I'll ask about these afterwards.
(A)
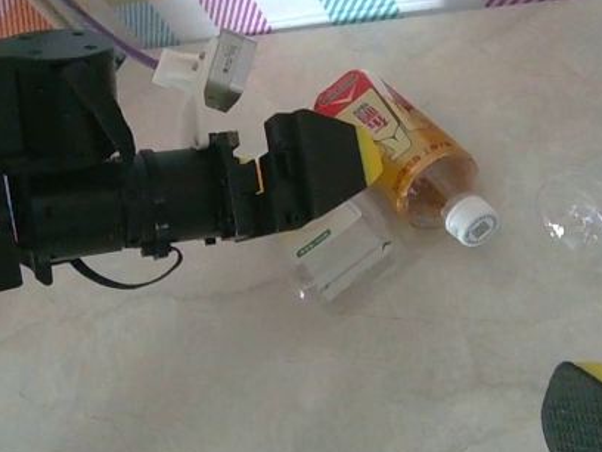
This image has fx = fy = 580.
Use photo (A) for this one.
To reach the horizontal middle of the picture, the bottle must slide left.
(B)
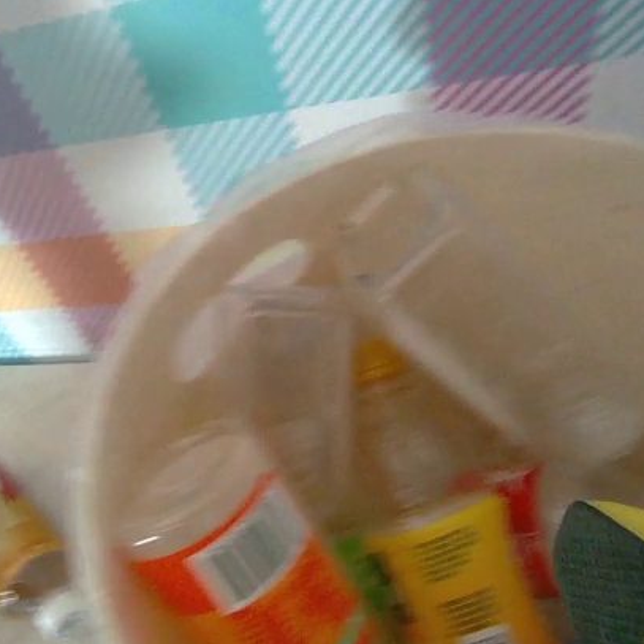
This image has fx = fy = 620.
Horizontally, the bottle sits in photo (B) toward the left.
